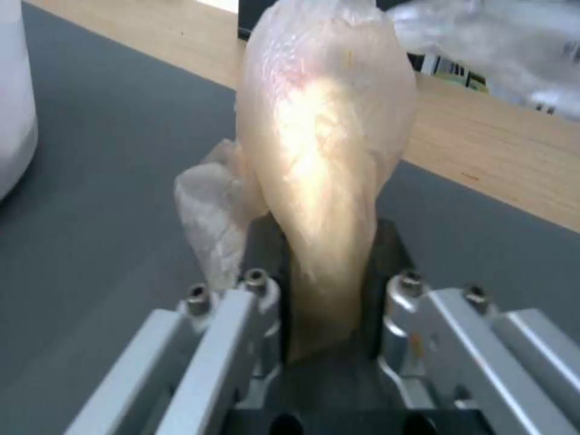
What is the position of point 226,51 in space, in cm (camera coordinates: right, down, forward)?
(-7.3, -14.0, 32.9)

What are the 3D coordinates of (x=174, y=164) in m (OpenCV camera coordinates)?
(-0.067, -0.023, 0.168)

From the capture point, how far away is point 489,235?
158 millimetres

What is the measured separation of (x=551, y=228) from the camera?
17.3 cm

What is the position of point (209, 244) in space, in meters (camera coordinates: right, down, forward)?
(-0.031, 0.008, 0.111)

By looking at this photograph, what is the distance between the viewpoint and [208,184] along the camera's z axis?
0.407ft

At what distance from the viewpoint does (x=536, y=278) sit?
0.143m

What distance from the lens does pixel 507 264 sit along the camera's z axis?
0.146 metres

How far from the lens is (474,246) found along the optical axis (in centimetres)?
15.1

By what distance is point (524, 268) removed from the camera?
0.146 metres

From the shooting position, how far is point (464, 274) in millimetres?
137

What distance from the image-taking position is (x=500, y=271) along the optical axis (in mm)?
142
